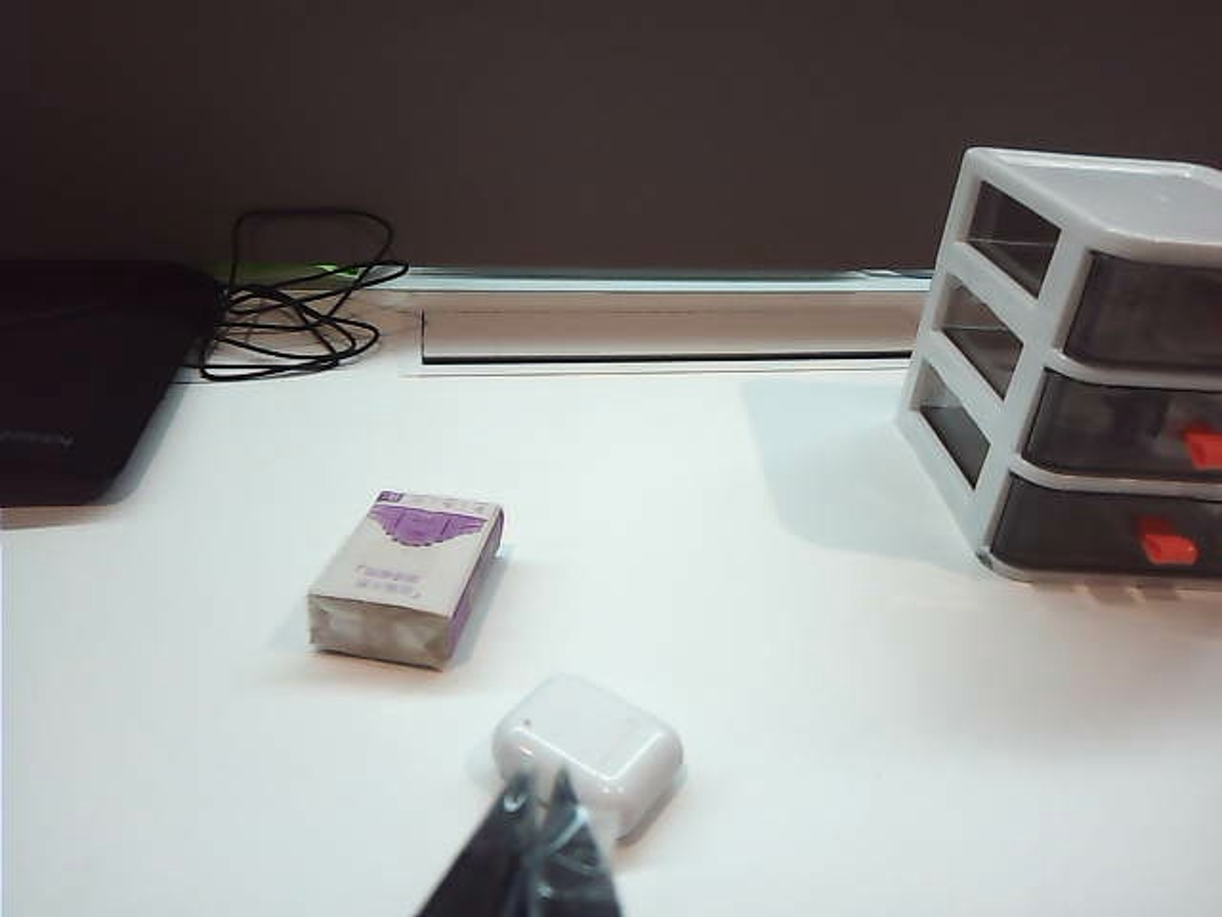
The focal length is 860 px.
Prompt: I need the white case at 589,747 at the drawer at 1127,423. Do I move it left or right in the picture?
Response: Right.

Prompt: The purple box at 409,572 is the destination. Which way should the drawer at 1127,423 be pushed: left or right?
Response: Left.

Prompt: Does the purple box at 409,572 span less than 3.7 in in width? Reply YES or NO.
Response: YES.

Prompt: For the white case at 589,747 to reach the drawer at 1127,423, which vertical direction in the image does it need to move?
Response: Up.

